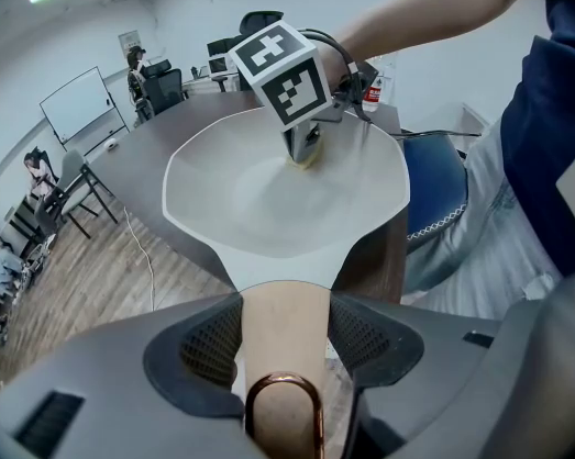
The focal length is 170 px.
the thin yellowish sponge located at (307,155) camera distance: 0.263 m.
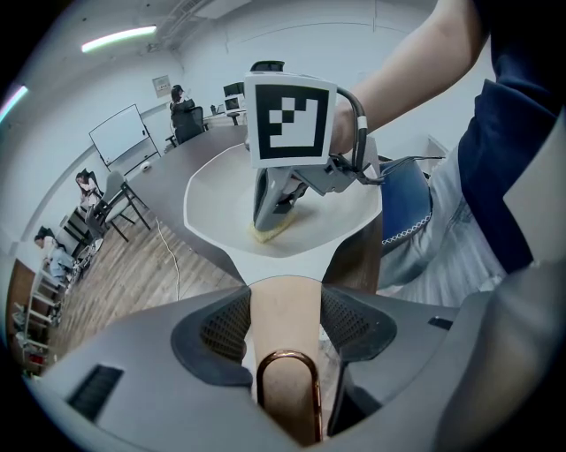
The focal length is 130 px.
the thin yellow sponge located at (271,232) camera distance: 0.210 m.
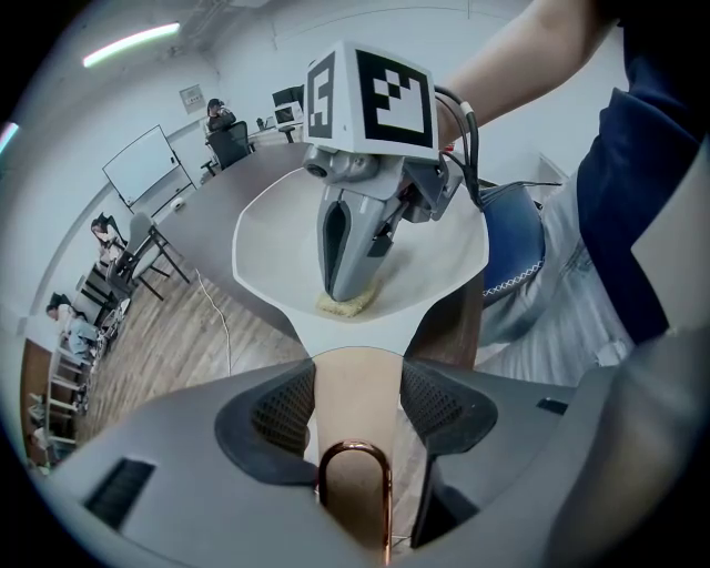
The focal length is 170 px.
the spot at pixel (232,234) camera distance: 0.336 m.
